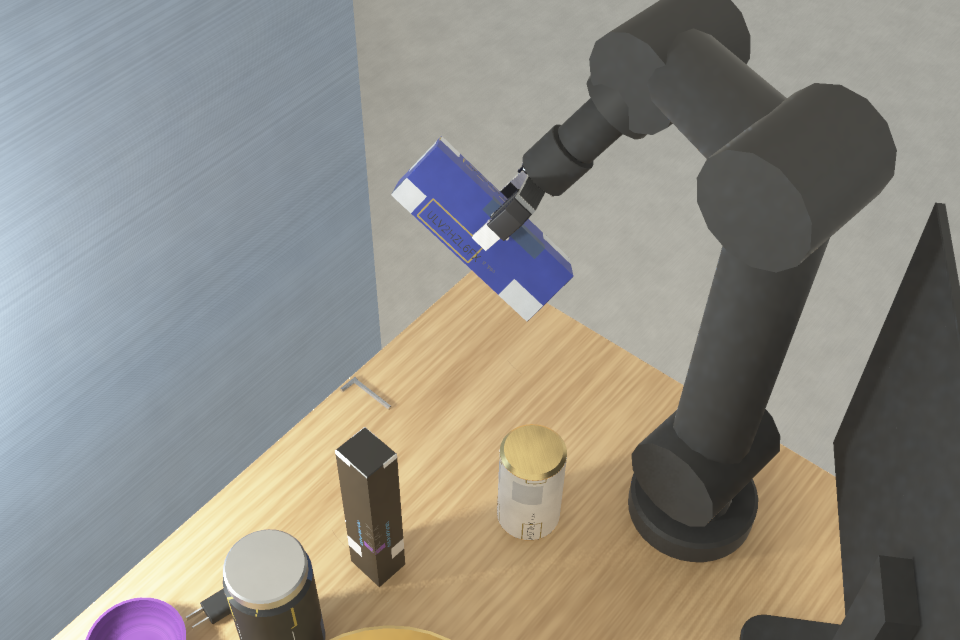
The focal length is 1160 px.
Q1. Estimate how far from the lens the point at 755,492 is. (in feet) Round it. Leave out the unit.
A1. 4

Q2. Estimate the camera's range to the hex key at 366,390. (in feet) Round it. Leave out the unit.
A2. 4

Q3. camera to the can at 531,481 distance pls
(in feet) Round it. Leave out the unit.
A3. 4

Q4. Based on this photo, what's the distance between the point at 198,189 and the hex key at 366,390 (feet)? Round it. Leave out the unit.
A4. 1

